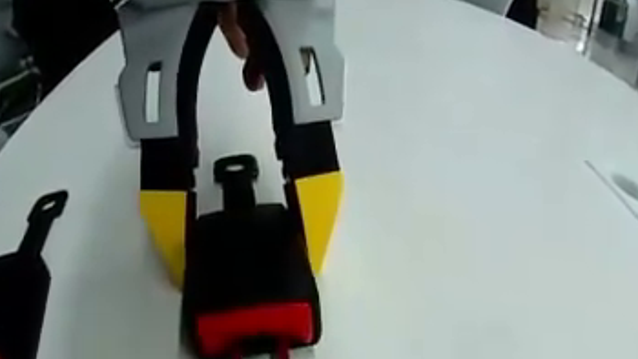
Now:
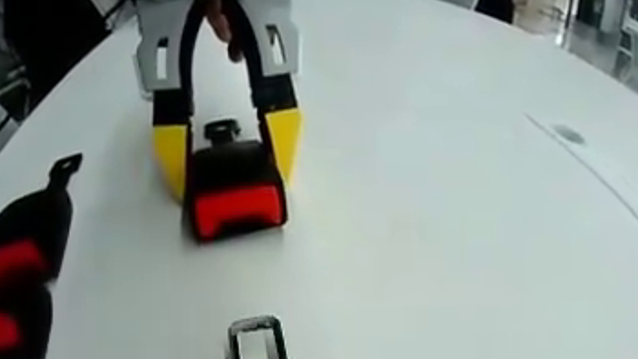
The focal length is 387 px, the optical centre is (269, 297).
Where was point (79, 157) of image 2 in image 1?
[64, 195]
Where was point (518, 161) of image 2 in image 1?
[586, 228]
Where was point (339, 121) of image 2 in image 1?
[384, 163]
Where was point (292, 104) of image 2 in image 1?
[333, 166]
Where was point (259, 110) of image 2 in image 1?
[286, 166]
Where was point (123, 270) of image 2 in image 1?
out of view
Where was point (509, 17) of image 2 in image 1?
[533, 22]
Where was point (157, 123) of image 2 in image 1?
[146, 186]
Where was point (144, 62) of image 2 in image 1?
[129, 98]
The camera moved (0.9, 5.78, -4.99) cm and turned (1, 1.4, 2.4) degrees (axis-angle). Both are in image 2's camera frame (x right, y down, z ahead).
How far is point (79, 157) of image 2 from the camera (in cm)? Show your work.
Match in image 1: (64, 195)
Lens distortion: too large to triangulate
Depth: about 28.9 cm
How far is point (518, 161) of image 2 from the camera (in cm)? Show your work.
Match in image 1: (586, 228)
Lens distortion: too large to triangulate
Depth: about 25.3 cm
